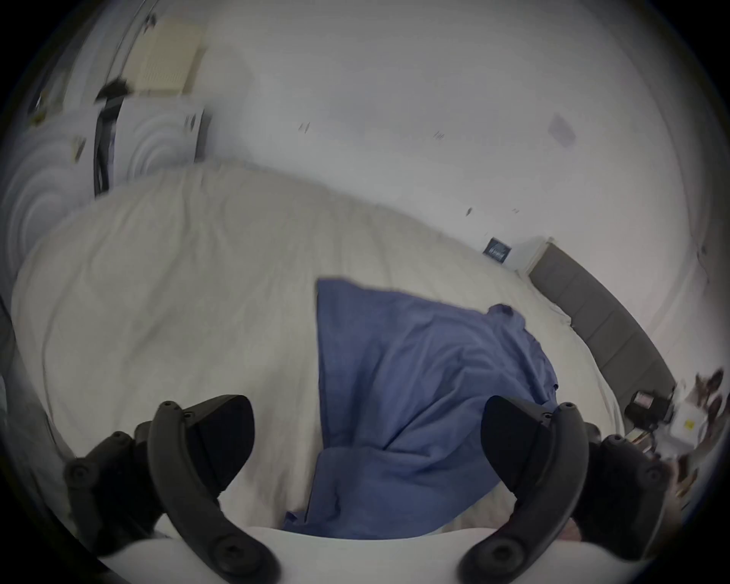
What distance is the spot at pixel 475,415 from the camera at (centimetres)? The estimated depth of the spot at pixel 475,415 from the camera is 26.5 centimetres.
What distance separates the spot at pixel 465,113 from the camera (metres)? Measured from the camera, the spot at pixel 465,113 is 0.759 metres away.
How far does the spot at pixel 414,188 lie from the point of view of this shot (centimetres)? The spot at pixel 414,188 appears at a camera distance of 102.7 centimetres.
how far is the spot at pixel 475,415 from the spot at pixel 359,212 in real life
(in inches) The estimated distance from the spot at pixel 475,415 to the spot at pixel 359,212 is 28.6 inches.
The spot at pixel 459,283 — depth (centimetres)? The z-distance from the camera to the spot at pixel 459,283 is 61.5 centimetres.
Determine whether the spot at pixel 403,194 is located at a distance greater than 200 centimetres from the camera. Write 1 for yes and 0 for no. 0
